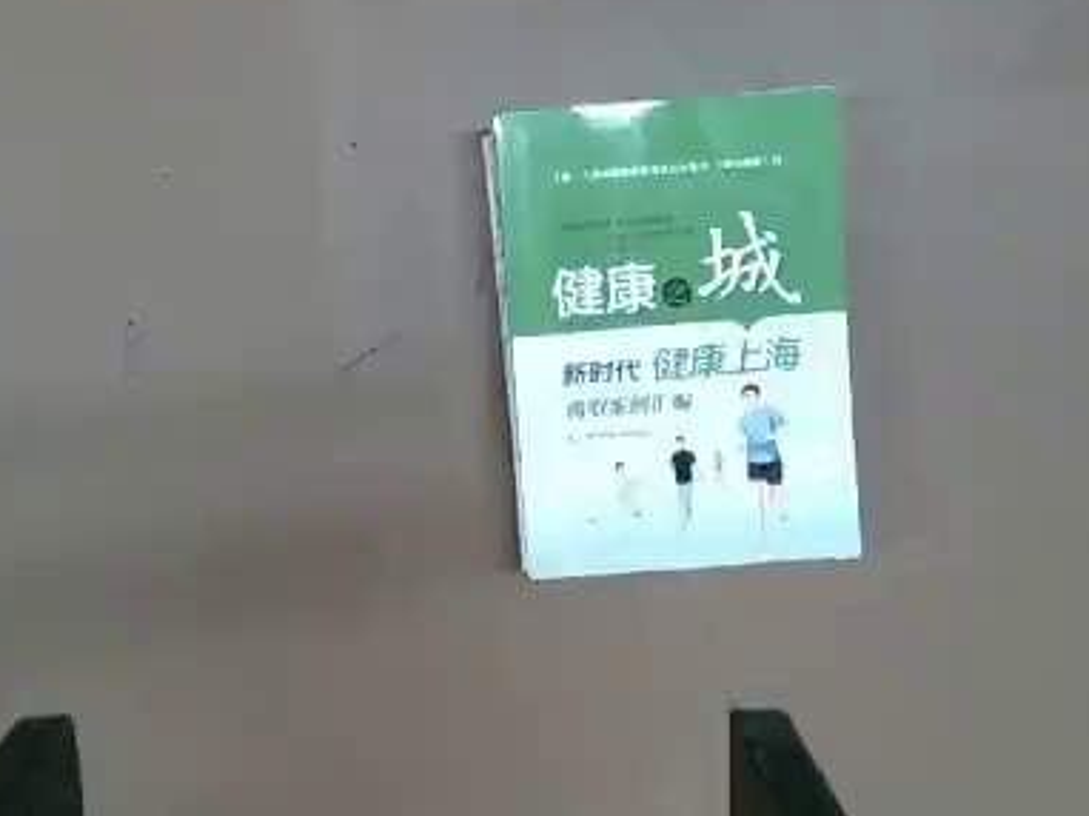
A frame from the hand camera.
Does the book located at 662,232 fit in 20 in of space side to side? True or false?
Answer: true
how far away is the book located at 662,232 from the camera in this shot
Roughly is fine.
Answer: 56 cm
